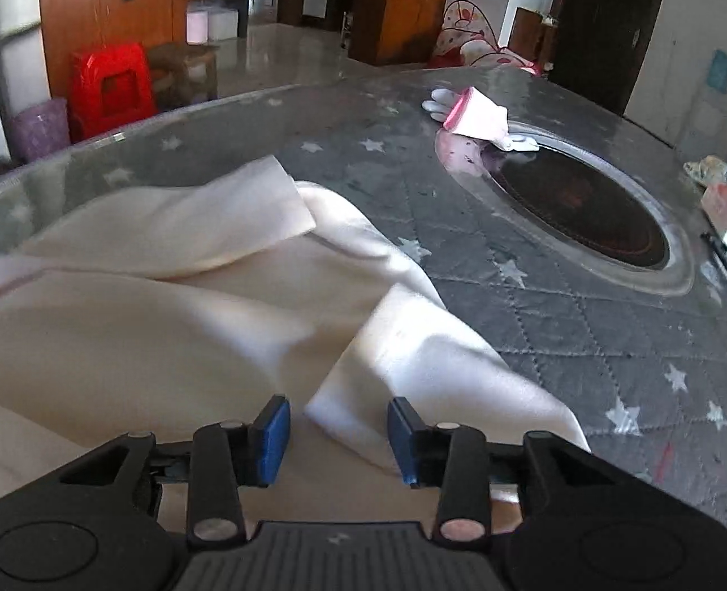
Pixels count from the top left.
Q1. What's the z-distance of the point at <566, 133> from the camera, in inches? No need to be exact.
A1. It's roughly 21 inches from the lens.

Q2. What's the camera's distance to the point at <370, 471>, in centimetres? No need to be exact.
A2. Approximately 13 centimetres.

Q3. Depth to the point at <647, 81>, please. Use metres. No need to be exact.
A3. It's about 3.00 metres away.

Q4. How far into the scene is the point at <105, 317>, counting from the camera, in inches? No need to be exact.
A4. Close to 6 inches.

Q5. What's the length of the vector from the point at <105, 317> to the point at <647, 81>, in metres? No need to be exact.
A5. I'd say 4.58 metres.

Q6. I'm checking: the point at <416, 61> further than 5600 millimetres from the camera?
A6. Nope.

